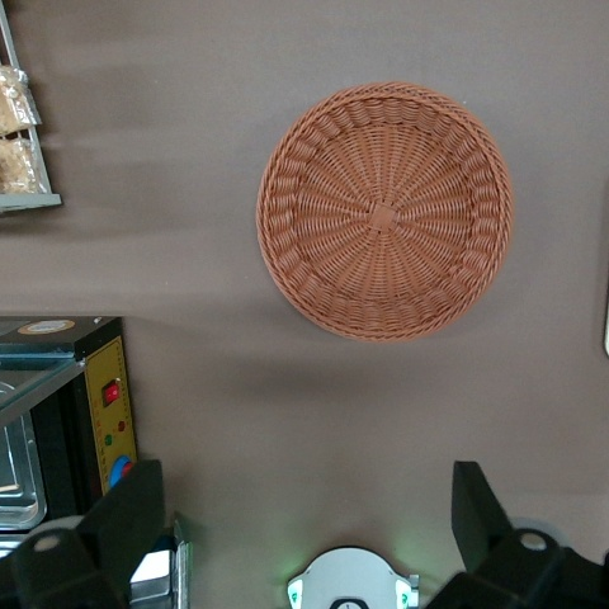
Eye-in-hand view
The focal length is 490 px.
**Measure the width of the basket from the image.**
around 29 cm

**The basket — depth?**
around 60 cm

